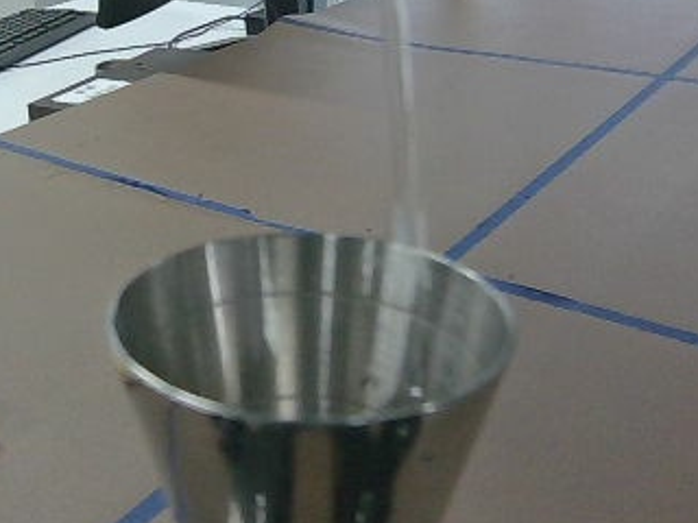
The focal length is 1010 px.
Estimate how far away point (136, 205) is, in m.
0.67
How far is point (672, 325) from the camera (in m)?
0.49
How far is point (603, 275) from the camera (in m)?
0.54
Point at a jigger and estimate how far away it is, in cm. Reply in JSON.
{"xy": [313, 375], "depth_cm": 20.2}
